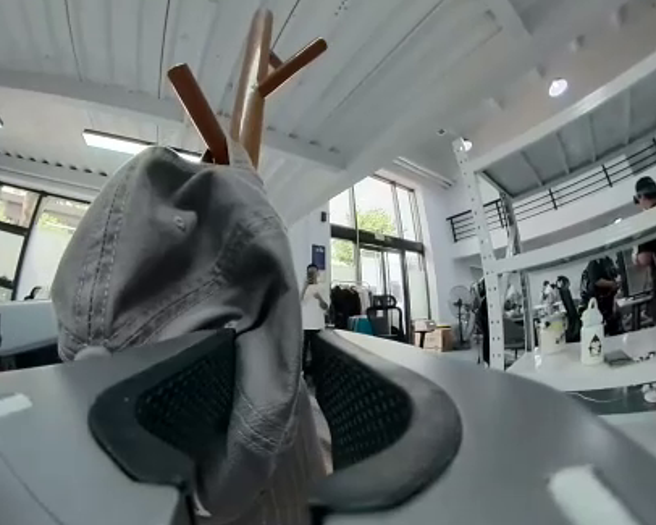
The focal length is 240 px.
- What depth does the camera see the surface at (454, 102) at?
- 152cm.
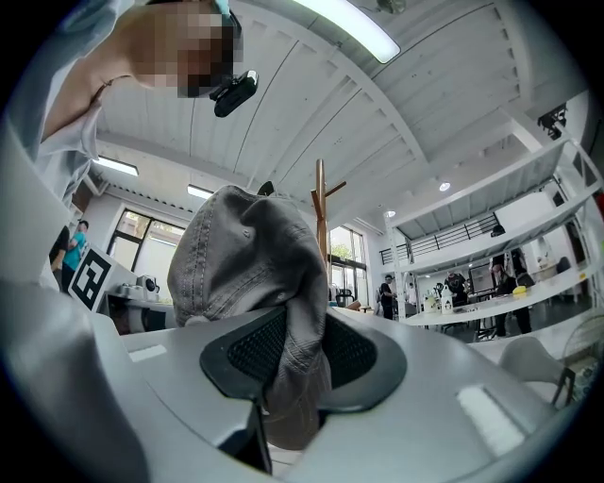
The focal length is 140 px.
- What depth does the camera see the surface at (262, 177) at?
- 209cm.
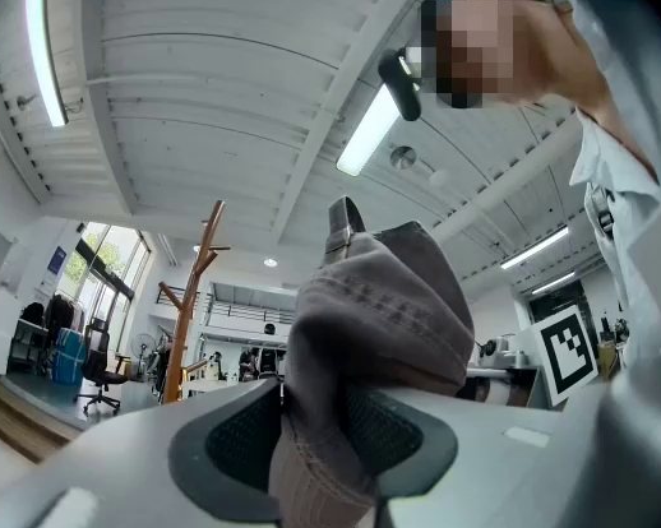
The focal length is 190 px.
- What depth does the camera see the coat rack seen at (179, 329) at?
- 39cm.
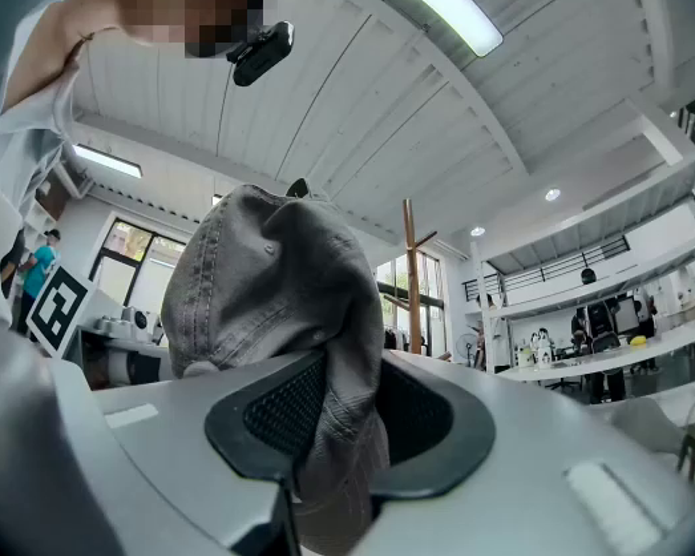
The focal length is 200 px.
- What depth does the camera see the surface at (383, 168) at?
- 186cm.
